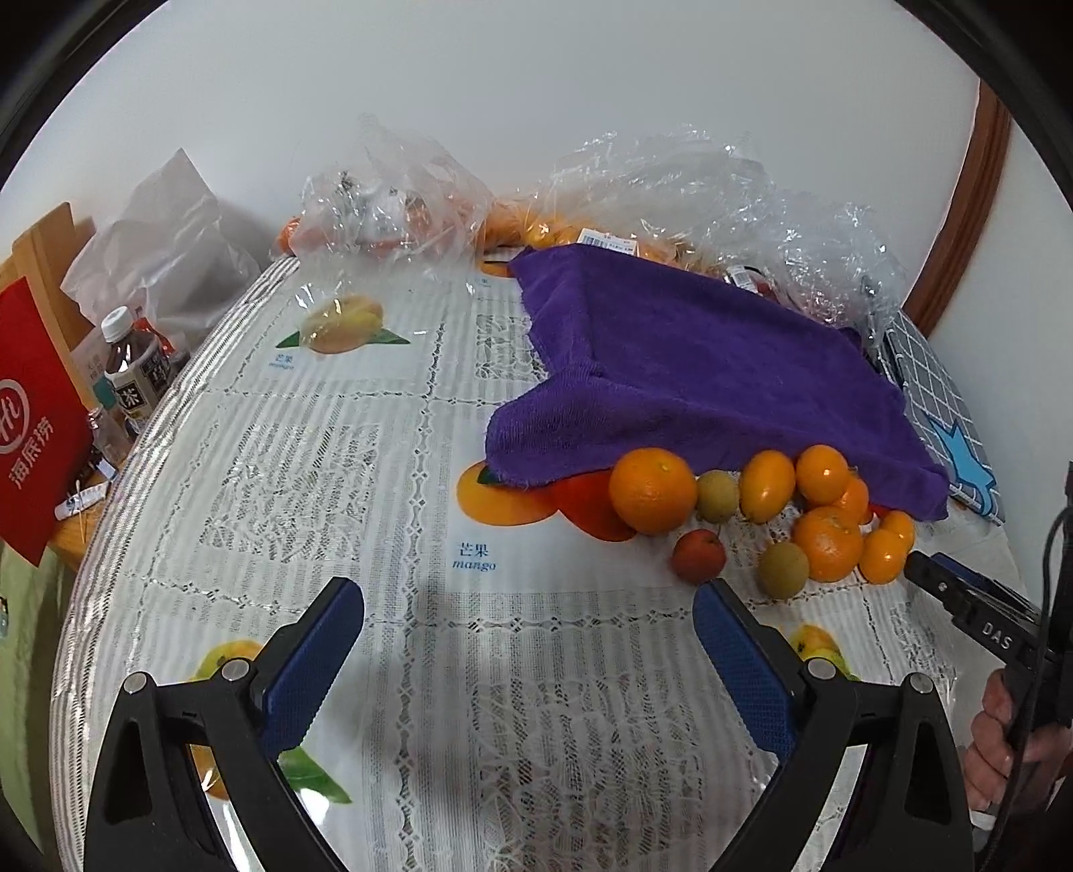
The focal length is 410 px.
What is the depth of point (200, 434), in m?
0.172
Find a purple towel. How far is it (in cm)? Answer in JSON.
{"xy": [687, 364], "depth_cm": 28.0}
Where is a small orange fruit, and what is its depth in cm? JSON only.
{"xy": [654, 485], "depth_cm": 16.8}
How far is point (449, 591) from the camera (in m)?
0.150
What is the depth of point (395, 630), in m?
0.136
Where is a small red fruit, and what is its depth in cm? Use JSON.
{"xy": [698, 558], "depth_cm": 16.1}
